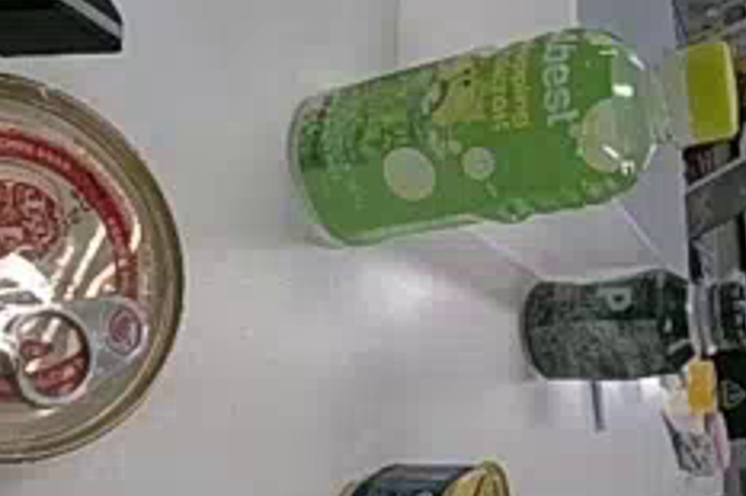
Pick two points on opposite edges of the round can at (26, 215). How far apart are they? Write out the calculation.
True size ~ 7.4 cm
Opposite edges: (25, 80), (30, 458)
Size in pixels = sqrt((30 - 25)**2 + (458 - 80)**2) = 378 px
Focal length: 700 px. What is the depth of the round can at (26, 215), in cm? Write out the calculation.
Depth = focal length * true size / size in pixels = 700 * 7.4 / 378 = 13.7 cm
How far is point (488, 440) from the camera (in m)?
0.387
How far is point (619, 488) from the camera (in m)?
0.988
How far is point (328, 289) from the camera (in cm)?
27.2
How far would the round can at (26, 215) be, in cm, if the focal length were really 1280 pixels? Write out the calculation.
Depth = focal length * true size / size in pixels = 1280 * 7.4 / 378 = 25.1 cm
